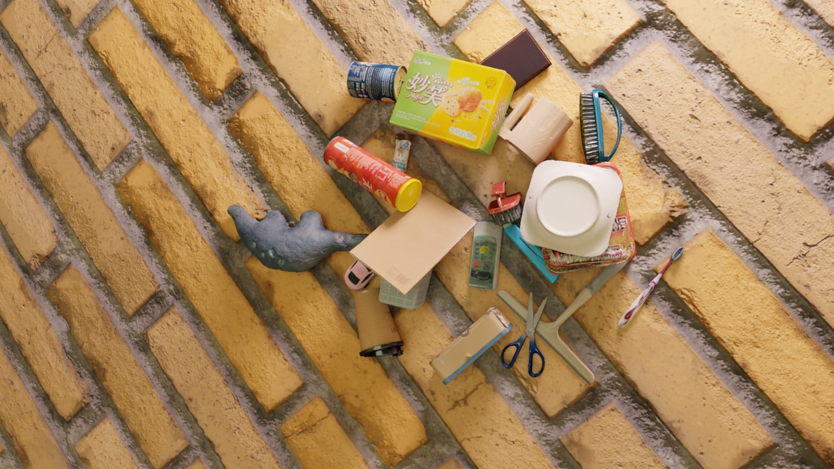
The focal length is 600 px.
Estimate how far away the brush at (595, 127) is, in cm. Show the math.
Edges: (597, 88), (603, 162)
Real span parallel to the image plane ~ 13.7 cm
Span in pixels = sqrt((603 - 597)**2 + (162 - 88)**2) = 74 px
Distance = focal length * real span / span in pixels = 600 * 13.7 / 74 = 111.1 cm
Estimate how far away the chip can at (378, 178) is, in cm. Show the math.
Edges: (326, 148), (417, 201)
Real span parallel to the image plane ~ 21.6 cm
Span in pixels = sqrt((417 - 326)**2 + (201 - 148)**2) = 105 px
Distance = focal length * real span / span in pixels = 600 * 21.6 / 105 = 123.4 cm
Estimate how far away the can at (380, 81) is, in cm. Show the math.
Edges: (347, 75), (402, 82)
Real span parallel to the image plane ~ 11.5 cm
Span in pixels = sqrt((402 - 347)**2 + (82 - 75)**2) = 55 px
Distance = focal length * real span / span in pixels = 600 * 11.5 / 55 = 125.5 cm
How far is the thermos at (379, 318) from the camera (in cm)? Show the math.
Edges: (375, 288), (382, 356)
Real span parallel to the image plane ~ 14.1 cm
Span in pixels = sqrt((382 - 375)**2 + (356 - 288)**2) = 68 px
Distance = focal length * real span / span in pixels = 600 * 14.1 / 68 = 124.4 cm
